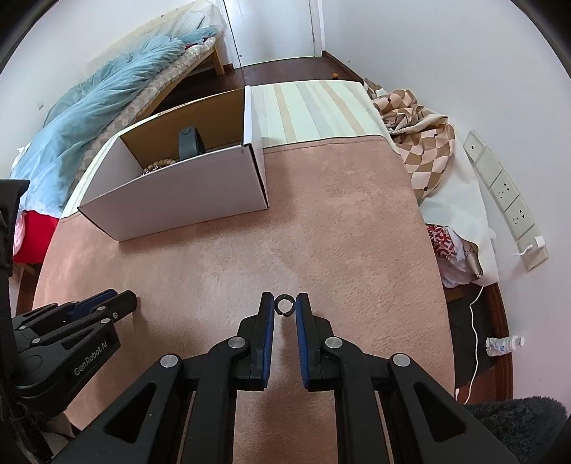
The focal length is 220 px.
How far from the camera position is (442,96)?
53.7 centimetres

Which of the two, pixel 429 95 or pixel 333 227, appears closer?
pixel 333 227

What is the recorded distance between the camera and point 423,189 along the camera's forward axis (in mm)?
520

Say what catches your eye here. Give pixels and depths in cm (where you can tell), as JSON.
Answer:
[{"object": "small dark ring", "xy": [284, 305]}, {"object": "pink carpet", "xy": [340, 222], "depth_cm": 18.0}]

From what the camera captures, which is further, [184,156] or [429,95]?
[429,95]

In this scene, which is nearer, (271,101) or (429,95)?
(271,101)

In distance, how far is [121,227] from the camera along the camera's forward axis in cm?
17.9

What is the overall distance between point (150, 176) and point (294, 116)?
21.5 cm

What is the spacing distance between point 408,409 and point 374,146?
249 millimetres

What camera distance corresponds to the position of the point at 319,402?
110mm

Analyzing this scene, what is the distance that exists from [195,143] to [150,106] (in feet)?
2.671

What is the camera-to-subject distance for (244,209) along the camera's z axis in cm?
19.0

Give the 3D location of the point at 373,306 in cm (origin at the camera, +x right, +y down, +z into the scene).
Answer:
(6.2, 5.2, 14.0)

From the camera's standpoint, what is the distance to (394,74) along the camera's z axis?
0.798 metres

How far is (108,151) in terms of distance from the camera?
185 mm

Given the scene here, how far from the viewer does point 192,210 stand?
18.0 centimetres

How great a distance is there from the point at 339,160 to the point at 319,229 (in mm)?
90

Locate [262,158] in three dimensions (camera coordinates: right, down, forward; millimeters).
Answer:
(-22, -70, 202)
